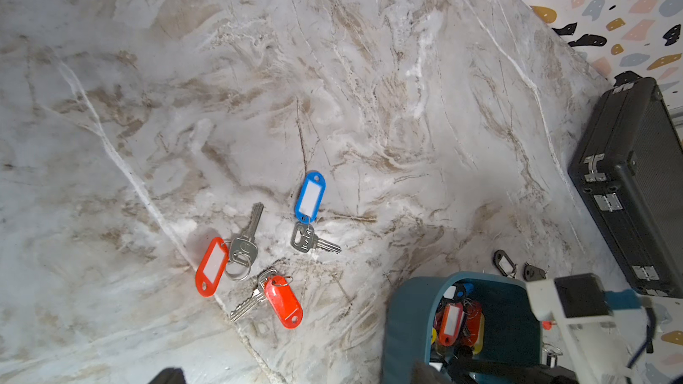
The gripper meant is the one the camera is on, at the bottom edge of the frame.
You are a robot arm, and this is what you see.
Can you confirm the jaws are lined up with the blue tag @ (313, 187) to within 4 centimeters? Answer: yep
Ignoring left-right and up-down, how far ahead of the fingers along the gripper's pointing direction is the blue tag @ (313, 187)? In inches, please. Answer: 7.3 inches
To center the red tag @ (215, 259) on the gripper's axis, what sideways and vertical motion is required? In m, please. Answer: 0.064 meters left / 0.035 meters down
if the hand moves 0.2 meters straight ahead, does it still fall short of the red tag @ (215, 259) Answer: nope
